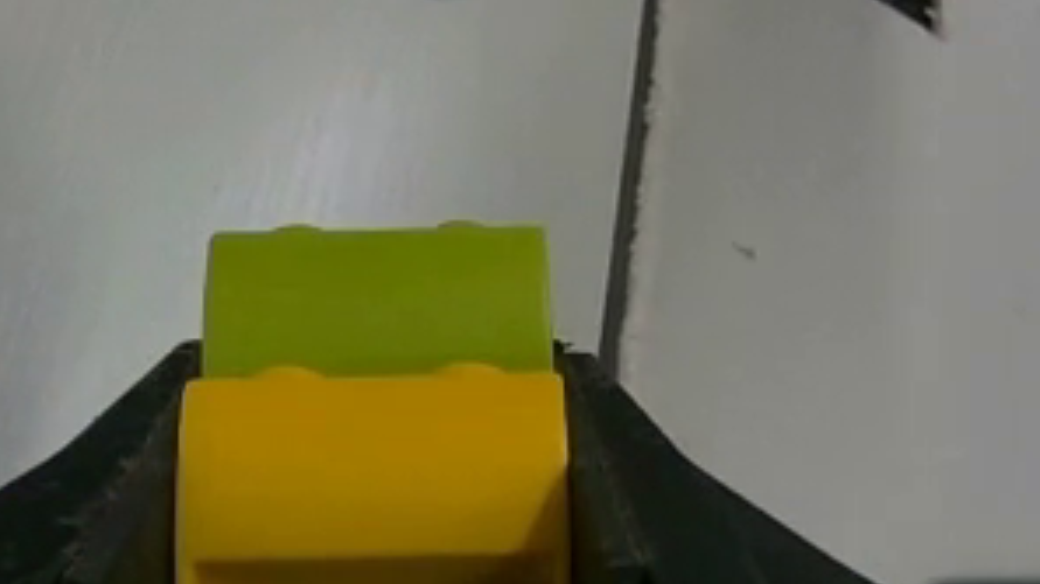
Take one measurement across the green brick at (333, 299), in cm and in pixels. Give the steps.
Actual size ≈ 3.1 cm
Opposite edges: (203, 303), (546, 295)
Apparent size = sqrt((546 - 203)^2 + (303 - 295)^2) = 343 px
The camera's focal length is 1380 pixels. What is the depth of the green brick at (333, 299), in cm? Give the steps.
Distance from the camera = focal length * actual size / apparent size = 1380 * 3.1 / 343 = 12.5 cm
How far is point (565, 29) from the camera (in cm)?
43.3
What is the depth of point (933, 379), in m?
0.472
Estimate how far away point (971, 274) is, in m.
0.497
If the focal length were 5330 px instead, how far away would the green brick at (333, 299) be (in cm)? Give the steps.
Distance from the camera = focal length * actual size / apparent size = 5330 * 3.1 / 343 = 48.2 cm
